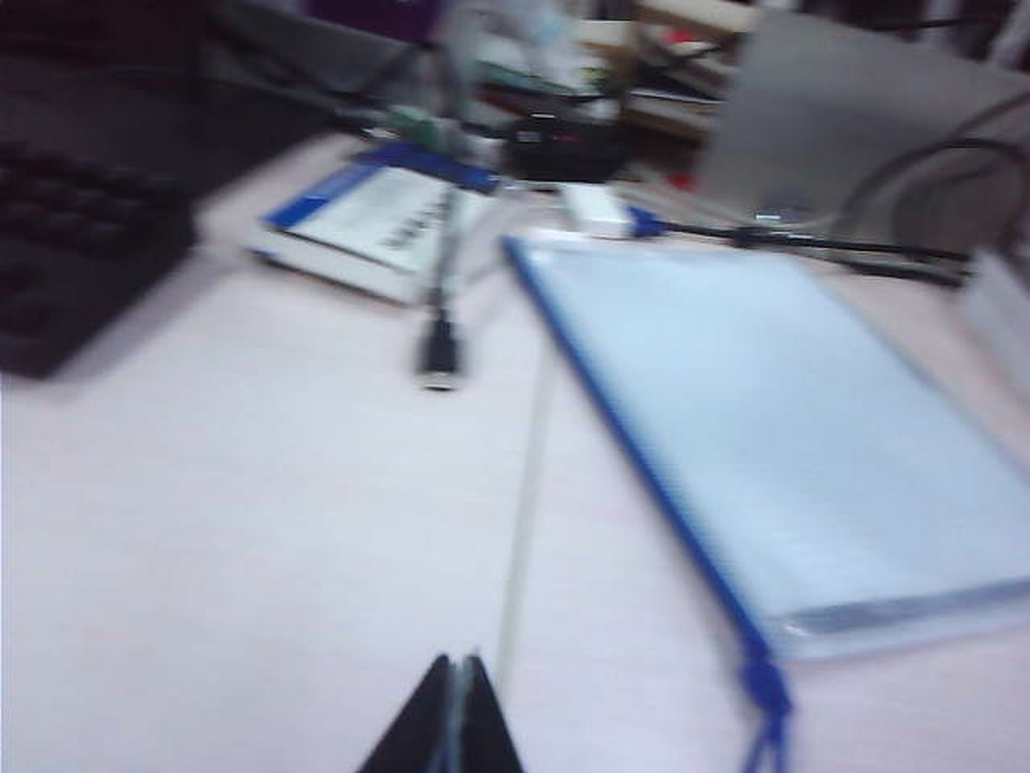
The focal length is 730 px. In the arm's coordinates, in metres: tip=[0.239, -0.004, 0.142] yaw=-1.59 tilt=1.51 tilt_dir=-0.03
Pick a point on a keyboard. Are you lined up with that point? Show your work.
Keyboard: at (73, 242)
Where the gripper would land if it went straight down: below the image
Error right in the image ~ -0.185 m
Error up in the image ~ 0.248 m
Image right, in the arm's axes = (cos(yaw), sin(yaw)) = (cos(-1.59), sin(-1.59)) = (-0.019, -1.000)
Image up, in the arm's axes = (-sin(yaw), cos(yaw)) = (1.000, -0.019)
Move = error right * image right + error up * image up = -0.185 * (-0.019, -1.000) + 0.248 * (1.000, -0.019) = (0.252, 0.180) m
New position = tip + move = (0.239, -0.004) + (0.252, 0.180) = (0.491, 0.176) m
Length of the move = sqrt(0.252**2 + 0.180**2) = 0.310 m
Lined up (within 0.02 m)? 0.310 >= 0.02, so no
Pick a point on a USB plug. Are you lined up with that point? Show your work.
USB plug: at (436, 358)
Where the gripper would land if it went straight down: below the image
Error right in the image ~ -0.020 m
Error up in the image ~ 0.247 m
Image right, in the arm's axes = (cos(yaw), sin(yaw)) = (cos(-1.59), sin(-1.59)) = (-0.019, -1.000)
Image up, in the arm's axes = (-sin(yaw), cos(yaw)) = (1.000, -0.019)
Move = error right * image right + error up * image up = -0.020 * (-0.019, -1.000) + 0.247 * (1.000, -0.019) = (0.247, 0.015) m
New position = tip + move = (0.239, -0.004) + (0.247, 0.015) = (0.486, 0.011) m
Length of the move = sqrt(0.247**2 + 0.015**2) = 0.247 m
Lined up (within 0.02 m)? 0.247 >= 0.02, so no
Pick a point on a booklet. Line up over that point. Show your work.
Booklet: at (377, 226)
Where the gripper would land if it went straight down: below the image
Error right in the image ~ -0.069 m
Error up in the image ~ 0.352 m
Image right, in the arm's axes = (cos(yaw), sin(yaw)) = (cos(-1.59), sin(-1.59)) = (-0.019, -1.000)
Image up, in the arm's axes = (-sin(yaw), cos(yaw)) = (1.000, -0.019)
Move = error right * image right + error up * image up = -0.069 * (-0.019, -1.000) + 0.352 * (1.000, -0.019) = (0.353, 0.062) m
New position = tip + move = (0.239, -0.004) + (0.353, 0.062) = (0.592, 0.058) m
Length of the move = sqrt(0.353**2 + 0.062**2) = 0.358 m
Lined up before the move (within 0.02 m)? 0.358 >= 0.02, so no
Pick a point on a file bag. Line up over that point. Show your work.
File bag: at (789, 435)
Where the gripper would land if it went straight down: below the image
Error right in the image ~ 0.169 m
Error up in the image ~ 0.253 m
Image right, in the arm's axes = (cos(yaw), sin(yaw)) = (cos(-1.59), sin(-1.59)) = (-0.019, -1.000)
Image up, in the arm's axes = (-sin(yaw), cos(yaw)) = (1.000, -0.019)
Move = error right * image right + error up * image up = 0.169 * (-0.019, -1.000) + 0.253 * (1.000, -0.019) = (0.250, -0.174) m
New position = tip + move = (0.239, -0.004) + (0.250, -0.174) = (0.489, -0.178) m
Length of the move = sqrt(0.250**2 + (-0.174)**2) = 0.305 m
Lined up before the move (within 0.02 m)? 0.305 >= 0.02, so no
